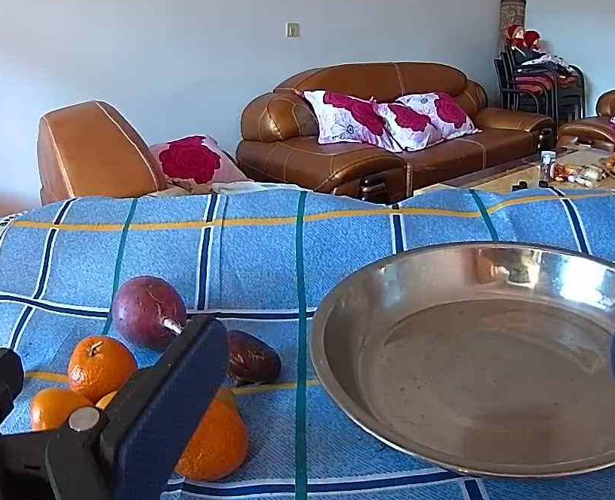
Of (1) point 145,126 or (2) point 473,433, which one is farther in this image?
(1) point 145,126

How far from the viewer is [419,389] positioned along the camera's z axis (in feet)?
0.852

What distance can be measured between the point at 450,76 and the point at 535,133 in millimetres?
810

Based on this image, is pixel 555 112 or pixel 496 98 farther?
pixel 496 98

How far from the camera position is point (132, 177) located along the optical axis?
3.994 feet

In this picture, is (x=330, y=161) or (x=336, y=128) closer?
(x=330, y=161)

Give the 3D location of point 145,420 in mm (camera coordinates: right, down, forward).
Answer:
(-31, 31, 78)

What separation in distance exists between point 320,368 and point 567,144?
10.778 ft

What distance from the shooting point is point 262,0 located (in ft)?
8.361

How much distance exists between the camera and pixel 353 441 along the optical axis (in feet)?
0.751

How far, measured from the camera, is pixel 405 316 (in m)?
0.327

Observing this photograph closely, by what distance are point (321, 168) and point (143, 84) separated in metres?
1.124

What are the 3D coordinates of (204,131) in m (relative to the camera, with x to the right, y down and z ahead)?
(-0.621, -0.664, 2.621)

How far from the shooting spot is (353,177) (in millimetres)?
2109

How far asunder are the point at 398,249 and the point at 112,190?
1.035 m

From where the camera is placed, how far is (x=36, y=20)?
1866 mm

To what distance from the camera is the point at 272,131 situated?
8.278ft

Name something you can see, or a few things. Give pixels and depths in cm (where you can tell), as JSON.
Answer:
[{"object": "passion fruit", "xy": [146, 309], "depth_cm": 29.4}, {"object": "oranges", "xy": [101, 365], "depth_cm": 24.7}, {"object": "steel bowl", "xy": [339, 369]}]
